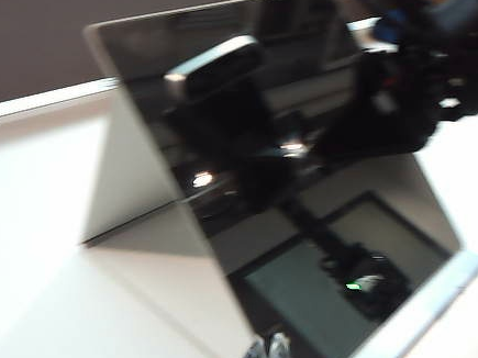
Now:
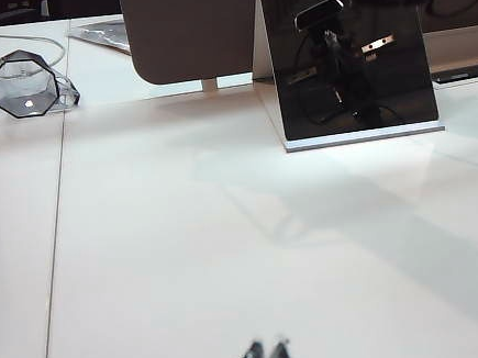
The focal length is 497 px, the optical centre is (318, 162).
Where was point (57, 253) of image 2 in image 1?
out of view
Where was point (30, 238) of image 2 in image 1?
out of view
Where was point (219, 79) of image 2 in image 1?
out of view
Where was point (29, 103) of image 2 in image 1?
out of view
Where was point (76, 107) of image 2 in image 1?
out of view
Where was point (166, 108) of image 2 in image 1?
out of view
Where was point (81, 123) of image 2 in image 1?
out of view
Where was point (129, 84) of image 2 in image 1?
out of view
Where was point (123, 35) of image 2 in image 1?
out of view
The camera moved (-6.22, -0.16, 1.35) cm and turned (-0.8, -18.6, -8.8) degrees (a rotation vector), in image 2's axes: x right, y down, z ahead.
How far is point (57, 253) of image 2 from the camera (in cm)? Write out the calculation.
In image 1: out of view, so can't triangulate
Depth ≈ 40.3 cm
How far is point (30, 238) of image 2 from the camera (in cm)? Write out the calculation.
In image 1: out of view, so can't triangulate
Depth ≈ 42.1 cm
